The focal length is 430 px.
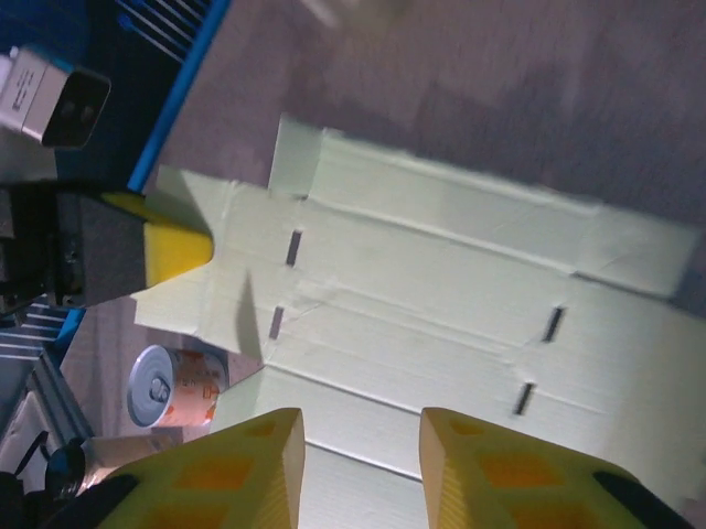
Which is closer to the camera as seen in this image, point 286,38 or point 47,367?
point 286,38

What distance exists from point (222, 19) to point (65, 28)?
0.698 feet

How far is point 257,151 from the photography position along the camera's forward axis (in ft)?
1.640

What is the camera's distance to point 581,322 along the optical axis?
20.9cm

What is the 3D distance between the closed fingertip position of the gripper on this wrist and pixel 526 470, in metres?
0.035

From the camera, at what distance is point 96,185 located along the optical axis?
242mm

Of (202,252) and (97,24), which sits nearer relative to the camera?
(202,252)

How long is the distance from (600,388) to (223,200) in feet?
0.721

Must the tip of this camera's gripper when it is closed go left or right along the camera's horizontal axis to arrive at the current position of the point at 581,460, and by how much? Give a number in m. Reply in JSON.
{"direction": "right", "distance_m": 0.034}

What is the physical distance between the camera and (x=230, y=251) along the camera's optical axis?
0.805 ft

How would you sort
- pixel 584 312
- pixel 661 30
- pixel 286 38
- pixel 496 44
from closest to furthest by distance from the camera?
pixel 584 312 < pixel 661 30 < pixel 496 44 < pixel 286 38

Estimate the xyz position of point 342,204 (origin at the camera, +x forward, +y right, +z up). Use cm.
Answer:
(22.5, -0.6, 3.4)

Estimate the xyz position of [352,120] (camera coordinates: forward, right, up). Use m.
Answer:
(0.422, -0.002, 0.145)

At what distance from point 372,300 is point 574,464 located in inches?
6.52

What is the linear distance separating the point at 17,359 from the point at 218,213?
2.182ft

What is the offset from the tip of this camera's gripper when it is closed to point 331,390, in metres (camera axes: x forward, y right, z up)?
(0.146, -0.014, -0.033)

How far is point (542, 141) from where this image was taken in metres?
0.306

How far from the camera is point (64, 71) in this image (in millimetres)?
202

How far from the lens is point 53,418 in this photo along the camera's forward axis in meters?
0.625

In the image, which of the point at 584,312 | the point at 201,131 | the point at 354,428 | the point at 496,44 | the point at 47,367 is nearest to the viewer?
the point at 584,312

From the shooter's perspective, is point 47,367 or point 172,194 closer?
point 172,194

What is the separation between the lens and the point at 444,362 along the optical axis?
0.732ft

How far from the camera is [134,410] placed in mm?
406

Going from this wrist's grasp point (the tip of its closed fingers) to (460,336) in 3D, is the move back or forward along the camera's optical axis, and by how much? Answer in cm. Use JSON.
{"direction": "forward", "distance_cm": 12.7}

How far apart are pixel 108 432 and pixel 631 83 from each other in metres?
0.639

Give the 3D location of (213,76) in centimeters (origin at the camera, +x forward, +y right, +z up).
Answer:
(60.9, -20.0, 27.3)

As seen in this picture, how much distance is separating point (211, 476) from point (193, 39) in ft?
2.554
